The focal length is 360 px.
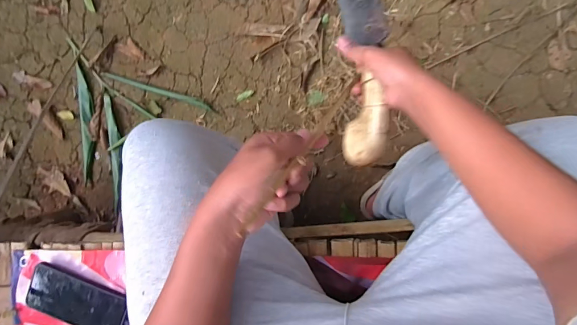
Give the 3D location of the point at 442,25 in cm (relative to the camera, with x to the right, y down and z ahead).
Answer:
(39.7, -35.7, 96.1)

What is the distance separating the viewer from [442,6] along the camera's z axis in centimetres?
95.5

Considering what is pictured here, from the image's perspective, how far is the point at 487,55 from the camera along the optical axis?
96.0 cm

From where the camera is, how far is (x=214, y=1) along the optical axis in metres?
0.992

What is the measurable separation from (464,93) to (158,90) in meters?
0.826

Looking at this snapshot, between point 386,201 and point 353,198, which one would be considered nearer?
point 386,201

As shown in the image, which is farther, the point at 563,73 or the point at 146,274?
the point at 563,73

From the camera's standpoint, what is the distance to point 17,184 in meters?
1.024

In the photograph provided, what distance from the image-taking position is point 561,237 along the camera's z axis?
35.2 cm

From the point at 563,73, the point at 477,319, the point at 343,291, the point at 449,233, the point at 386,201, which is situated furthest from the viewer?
the point at 563,73

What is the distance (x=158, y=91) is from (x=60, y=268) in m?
0.583

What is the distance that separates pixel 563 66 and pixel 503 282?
790mm

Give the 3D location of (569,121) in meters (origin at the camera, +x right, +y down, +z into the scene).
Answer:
(0.362, -0.054, 0.497)

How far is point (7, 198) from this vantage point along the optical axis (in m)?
1.016

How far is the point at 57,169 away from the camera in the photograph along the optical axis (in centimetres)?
102.5

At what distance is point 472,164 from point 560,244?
0.351 feet

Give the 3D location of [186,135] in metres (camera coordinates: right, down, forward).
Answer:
(-0.136, -0.036, 0.469)

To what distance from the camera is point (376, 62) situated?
1.587ft

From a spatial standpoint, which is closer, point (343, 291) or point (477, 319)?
point (477, 319)

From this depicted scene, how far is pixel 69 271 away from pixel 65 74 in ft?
2.216

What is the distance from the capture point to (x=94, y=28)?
0.990 m

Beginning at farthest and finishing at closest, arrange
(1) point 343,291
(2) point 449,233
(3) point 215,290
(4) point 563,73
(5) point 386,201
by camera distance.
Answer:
(4) point 563,73 → (5) point 386,201 → (1) point 343,291 → (2) point 449,233 → (3) point 215,290

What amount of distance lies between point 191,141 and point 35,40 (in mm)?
876
